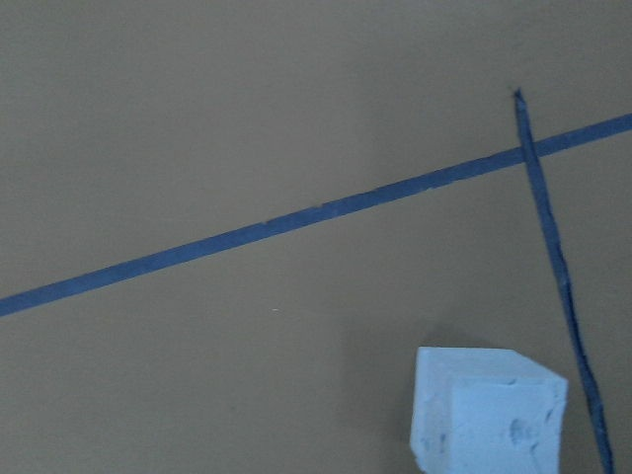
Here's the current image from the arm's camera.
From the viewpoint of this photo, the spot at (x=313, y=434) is 0.279m away.
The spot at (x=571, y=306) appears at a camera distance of 0.283m.
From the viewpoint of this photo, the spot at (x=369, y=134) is 0.280m away.
